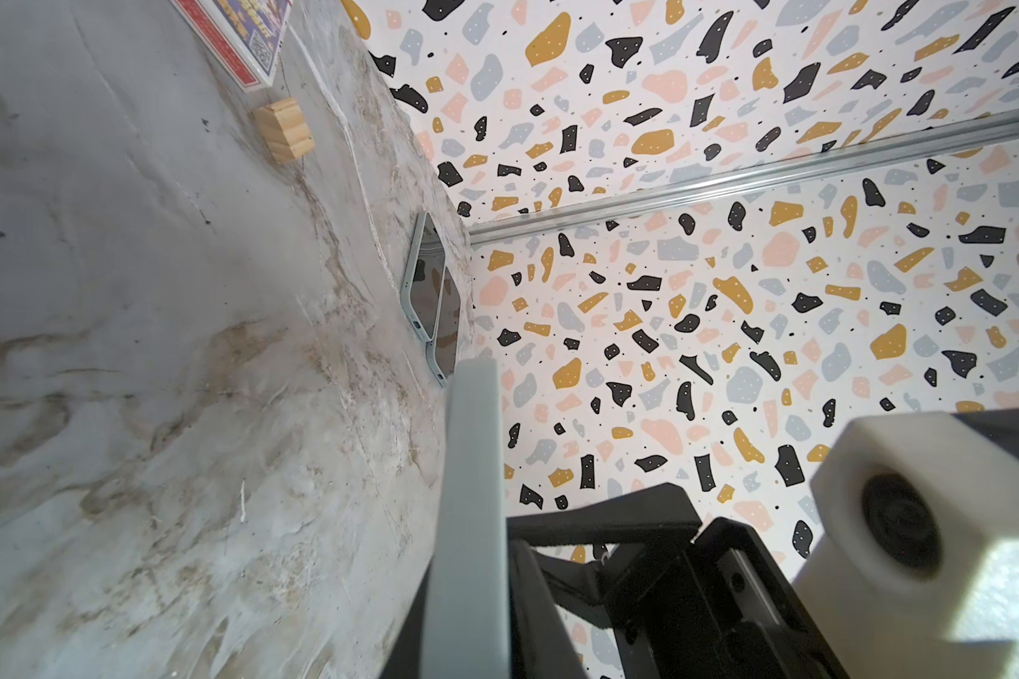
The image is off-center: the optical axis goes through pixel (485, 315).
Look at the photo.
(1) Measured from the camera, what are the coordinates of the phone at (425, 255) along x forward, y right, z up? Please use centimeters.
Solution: [47.9, -6.5, 9.2]
